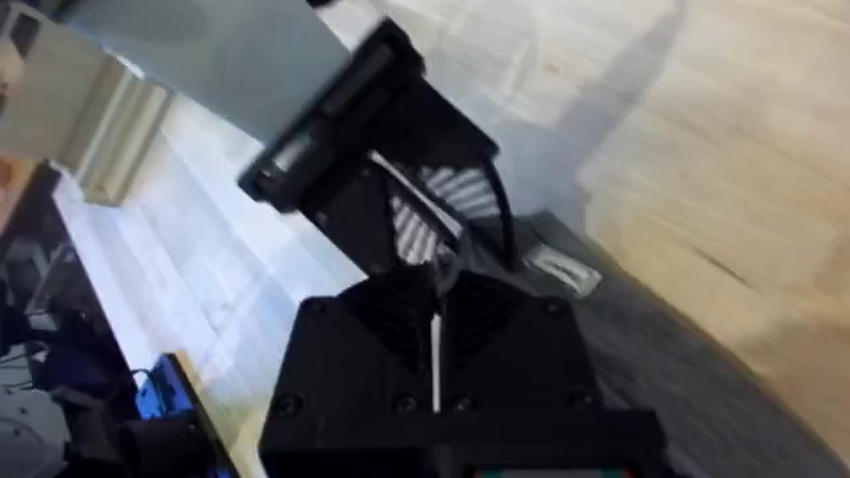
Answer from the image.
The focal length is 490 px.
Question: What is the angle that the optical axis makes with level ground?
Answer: 56 degrees

